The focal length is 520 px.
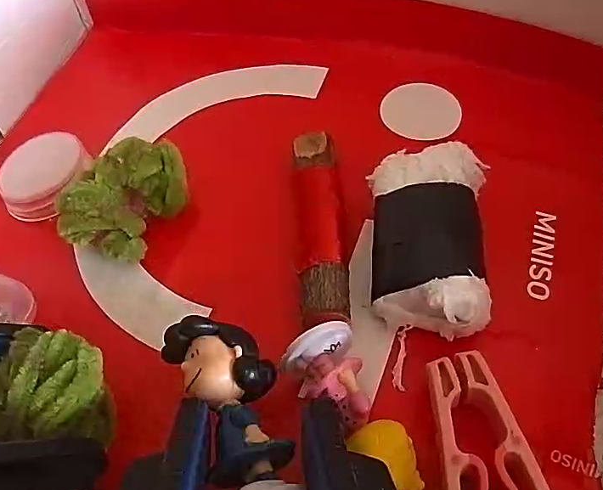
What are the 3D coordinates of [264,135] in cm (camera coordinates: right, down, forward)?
(-1.4, -4.3, 20.2)

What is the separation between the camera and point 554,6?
174 mm

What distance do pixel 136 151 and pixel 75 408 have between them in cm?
8.8

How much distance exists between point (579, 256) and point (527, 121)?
0.06m

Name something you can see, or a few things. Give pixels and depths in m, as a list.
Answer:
- small dark-haired figurine [227,395]: 0.123 m
- pink clip [486,450]: 0.126 m
- green ball [44,391]: 0.123 m

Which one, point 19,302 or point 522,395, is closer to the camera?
point 522,395

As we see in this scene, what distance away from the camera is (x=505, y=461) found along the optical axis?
0.12 meters

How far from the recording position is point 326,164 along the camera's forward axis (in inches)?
7.04

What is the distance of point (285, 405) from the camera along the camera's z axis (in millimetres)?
139

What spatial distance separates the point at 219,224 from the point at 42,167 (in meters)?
0.08

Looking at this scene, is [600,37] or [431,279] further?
[600,37]

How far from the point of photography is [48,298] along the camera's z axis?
0.17 m

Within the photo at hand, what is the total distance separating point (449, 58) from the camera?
0.21 m

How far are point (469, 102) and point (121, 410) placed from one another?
0.17 m

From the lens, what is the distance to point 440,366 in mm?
137

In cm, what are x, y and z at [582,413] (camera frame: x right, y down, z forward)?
(8.1, 4.5, 13.0)

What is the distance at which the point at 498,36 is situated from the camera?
7.71 inches

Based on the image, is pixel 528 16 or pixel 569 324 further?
pixel 528 16
